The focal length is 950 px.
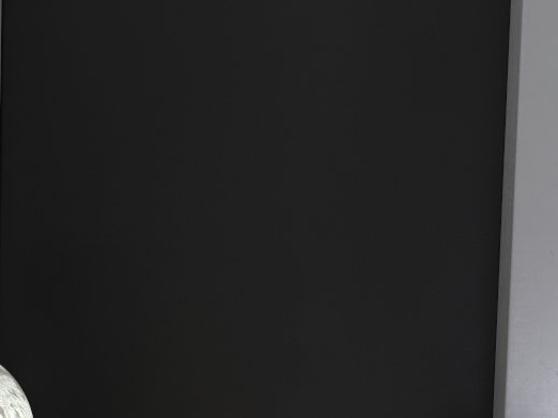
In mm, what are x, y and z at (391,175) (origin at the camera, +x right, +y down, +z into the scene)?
(201, -58, 1744)

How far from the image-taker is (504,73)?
1736mm

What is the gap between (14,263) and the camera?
1794mm

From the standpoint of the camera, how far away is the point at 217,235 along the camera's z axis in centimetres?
176

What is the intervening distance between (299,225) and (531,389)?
1.62ft

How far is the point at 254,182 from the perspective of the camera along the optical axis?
5.79 ft

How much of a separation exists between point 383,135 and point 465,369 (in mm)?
445

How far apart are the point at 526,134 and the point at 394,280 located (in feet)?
1.12

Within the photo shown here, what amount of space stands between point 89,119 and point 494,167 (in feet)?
2.45

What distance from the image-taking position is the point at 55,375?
5.83 feet

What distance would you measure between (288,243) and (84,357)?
17.5 inches

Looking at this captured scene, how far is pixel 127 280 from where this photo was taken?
177 centimetres

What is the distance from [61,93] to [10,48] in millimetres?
135

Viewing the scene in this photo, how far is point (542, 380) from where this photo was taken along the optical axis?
157cm

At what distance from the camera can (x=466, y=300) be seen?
1721 millimetres

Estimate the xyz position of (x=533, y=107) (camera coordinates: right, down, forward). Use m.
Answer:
(0.41, -0.16, 1.59)

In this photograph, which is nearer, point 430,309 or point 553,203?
point 553,203

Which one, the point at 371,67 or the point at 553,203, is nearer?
the point at 553,203

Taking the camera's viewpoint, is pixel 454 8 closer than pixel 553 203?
No

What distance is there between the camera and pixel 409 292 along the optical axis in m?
1.73

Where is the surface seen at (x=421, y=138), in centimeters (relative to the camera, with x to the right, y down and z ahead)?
(25, -12, 174)
